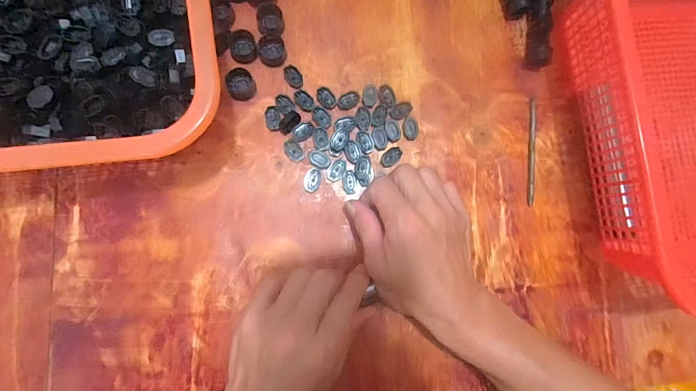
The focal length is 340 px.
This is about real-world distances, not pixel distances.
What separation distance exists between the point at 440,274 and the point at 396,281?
0.114 ft

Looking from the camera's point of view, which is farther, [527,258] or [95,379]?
[527,258]

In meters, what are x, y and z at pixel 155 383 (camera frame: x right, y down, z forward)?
(-0.163, 0.159, 0.288)

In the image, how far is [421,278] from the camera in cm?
26.2

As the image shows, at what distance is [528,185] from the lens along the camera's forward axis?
1.130 ft

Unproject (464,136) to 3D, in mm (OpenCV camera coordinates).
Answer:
(118, -60, 344)

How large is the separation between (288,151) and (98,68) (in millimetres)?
168

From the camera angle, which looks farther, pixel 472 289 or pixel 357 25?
pixel 357 25

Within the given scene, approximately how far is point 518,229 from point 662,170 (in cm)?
17.6

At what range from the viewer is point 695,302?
25.2cm

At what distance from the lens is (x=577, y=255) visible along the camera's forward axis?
34.4 cm

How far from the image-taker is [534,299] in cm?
33.4

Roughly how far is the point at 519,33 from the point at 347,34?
0.606 feet

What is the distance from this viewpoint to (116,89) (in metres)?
0.274

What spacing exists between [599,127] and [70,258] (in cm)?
49.6

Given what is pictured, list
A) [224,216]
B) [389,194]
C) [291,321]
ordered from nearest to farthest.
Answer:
[291,321] < [389,194] < [224,216]

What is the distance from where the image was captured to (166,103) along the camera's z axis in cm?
26.6

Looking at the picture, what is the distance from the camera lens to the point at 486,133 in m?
0.345

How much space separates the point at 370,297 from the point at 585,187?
0.822 feet

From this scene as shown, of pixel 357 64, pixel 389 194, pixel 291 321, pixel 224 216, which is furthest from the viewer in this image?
pixel 357 64

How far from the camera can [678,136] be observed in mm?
360

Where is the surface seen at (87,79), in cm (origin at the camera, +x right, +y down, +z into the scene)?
(-21.2, -9.5, 27.7)
